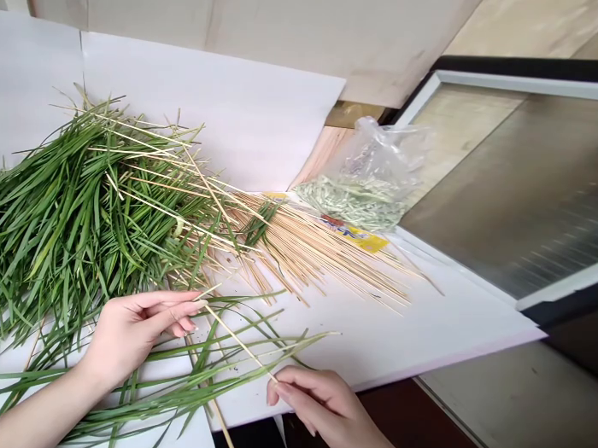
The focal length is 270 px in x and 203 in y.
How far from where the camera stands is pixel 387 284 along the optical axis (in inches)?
22.10

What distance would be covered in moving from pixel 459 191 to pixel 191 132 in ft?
2.128

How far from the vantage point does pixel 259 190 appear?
76.9 centimetres

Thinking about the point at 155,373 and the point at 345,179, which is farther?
the point at 345,179

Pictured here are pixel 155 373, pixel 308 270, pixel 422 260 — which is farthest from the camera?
pixel 422 260

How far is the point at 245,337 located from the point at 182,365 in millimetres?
92

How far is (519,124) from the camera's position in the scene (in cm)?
66.5

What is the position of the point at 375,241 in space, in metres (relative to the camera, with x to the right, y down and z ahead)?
(0.150, 0.052, 0.687)

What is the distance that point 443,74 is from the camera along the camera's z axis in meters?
0.686

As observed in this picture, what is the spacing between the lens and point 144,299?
225 millimetres

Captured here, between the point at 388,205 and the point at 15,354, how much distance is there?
0.773 metres

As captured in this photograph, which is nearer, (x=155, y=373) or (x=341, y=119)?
(x=155, y=373)

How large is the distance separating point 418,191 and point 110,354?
754 mm

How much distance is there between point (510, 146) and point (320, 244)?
0.451 metres

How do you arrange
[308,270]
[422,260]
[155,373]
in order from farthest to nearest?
[422,260] → [308,270] → [155,373]

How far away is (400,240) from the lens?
29.66 inches

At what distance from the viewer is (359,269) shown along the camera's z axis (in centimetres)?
57.2

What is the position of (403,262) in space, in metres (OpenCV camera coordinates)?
(0.190, 0.103, 0.650)

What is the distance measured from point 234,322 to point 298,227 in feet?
1.068

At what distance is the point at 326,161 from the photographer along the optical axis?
2.666ft

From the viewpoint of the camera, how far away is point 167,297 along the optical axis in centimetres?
24.1

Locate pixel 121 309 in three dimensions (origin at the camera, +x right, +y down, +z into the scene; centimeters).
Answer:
(-15.6, 10.4, 20.9)
